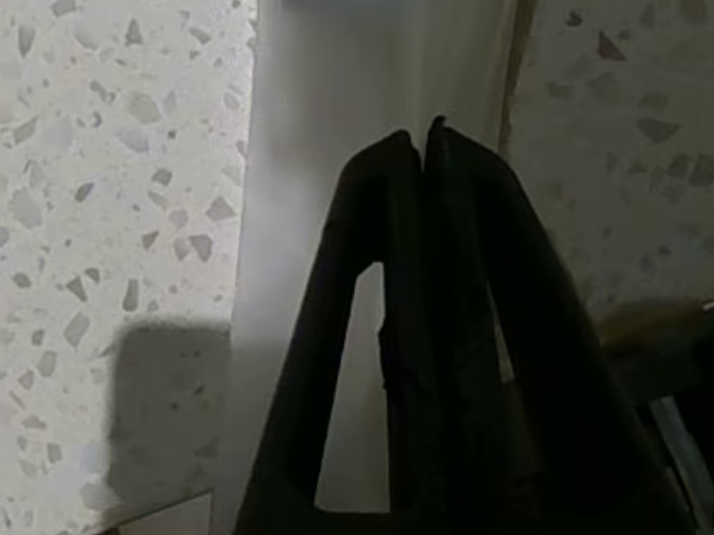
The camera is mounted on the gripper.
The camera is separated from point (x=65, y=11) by one hundred forty-eight millimetres.
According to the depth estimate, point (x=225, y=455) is one hundred fifty-five millimetres from the camera.
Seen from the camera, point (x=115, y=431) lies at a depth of one hundred fifty-eight millimetres.
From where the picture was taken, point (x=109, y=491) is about one hundred sixty millimetres away.
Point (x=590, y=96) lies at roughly one hundred forty-three millimetres from the camera.
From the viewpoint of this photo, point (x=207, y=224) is one hundred fifty-one millimetres away.
